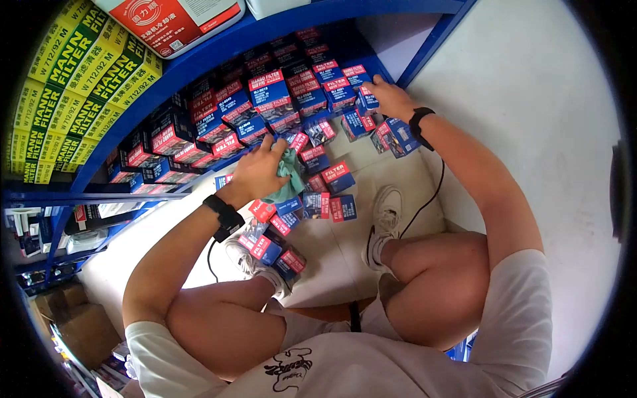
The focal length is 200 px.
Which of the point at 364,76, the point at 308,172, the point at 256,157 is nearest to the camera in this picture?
the point at 256,157

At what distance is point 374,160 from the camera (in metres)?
0.676

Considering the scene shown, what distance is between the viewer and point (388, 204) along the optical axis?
2.044 feet

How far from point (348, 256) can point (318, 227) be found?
145 mm

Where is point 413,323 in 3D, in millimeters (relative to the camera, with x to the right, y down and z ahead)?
(148, 199, 233)

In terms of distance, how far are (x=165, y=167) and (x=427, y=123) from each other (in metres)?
0.597

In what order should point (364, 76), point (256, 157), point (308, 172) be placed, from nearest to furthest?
point (256, 157)
point (364, 76)
point (308, 172)

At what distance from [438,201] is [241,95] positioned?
723 millimetres

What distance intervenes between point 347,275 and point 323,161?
400mm

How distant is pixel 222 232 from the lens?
34.2 cm

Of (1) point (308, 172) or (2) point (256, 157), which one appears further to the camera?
(1) point (308, 172)

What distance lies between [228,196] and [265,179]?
7.5cm

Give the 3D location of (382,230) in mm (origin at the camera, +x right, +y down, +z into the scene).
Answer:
(200, 116, 572)

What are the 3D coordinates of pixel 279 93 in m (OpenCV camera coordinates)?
(-0.074, -0.204, 0.386)

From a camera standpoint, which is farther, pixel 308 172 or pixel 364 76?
pixel 308 172

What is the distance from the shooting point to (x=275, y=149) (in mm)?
380

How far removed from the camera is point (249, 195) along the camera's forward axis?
345 millimetres

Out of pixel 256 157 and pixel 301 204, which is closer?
pixel 256 157

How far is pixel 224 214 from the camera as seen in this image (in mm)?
324

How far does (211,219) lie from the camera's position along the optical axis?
286 mm

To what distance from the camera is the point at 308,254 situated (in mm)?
676

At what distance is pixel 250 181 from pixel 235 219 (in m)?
0.078

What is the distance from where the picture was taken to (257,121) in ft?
1.639
